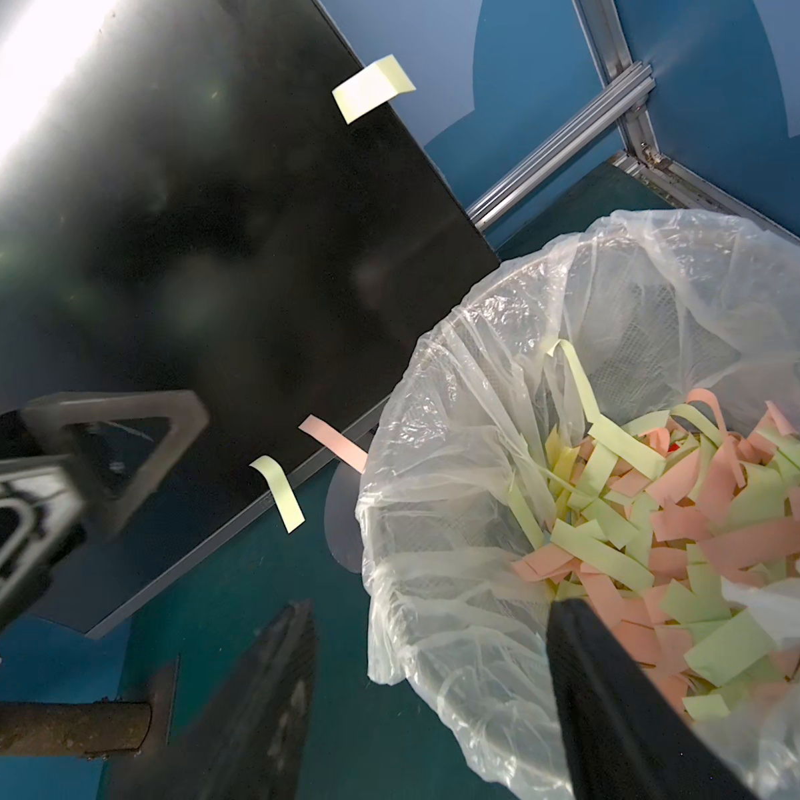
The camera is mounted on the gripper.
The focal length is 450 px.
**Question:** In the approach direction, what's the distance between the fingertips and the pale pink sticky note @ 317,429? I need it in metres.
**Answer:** 0.286 metres or so.

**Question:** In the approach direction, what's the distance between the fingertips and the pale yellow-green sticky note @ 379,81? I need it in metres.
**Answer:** 0.250 metres or so.

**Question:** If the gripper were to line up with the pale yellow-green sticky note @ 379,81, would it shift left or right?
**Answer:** I'd say left.

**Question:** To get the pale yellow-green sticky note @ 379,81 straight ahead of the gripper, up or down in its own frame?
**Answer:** You'd move up.

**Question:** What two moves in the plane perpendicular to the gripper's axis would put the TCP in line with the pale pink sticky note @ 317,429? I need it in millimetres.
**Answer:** Shift 98 millimetres to the left and 133 millimetres down.

